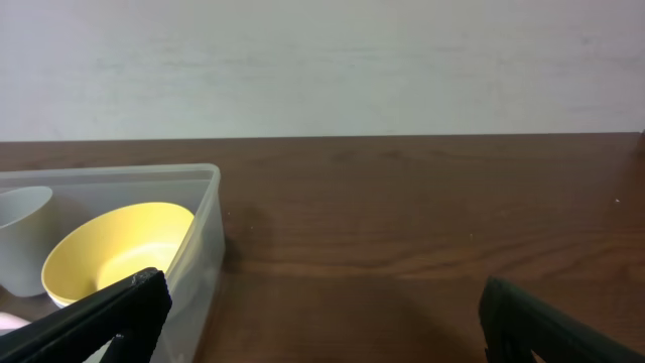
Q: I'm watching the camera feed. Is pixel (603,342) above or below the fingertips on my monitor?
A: below
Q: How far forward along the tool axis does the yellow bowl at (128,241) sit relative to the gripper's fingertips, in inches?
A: 7.5
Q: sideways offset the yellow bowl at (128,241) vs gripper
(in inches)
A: 7.4 to the left
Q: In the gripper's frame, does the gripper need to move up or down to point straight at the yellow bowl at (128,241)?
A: down
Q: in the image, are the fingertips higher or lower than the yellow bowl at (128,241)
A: lower
